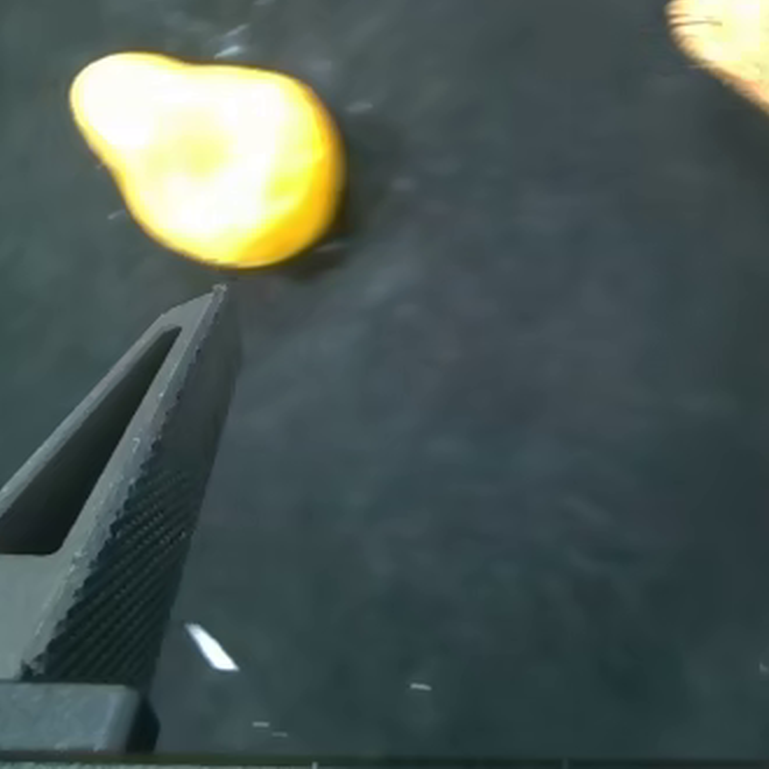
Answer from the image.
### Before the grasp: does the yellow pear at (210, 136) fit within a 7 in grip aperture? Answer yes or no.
yes

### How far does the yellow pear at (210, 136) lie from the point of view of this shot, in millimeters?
245

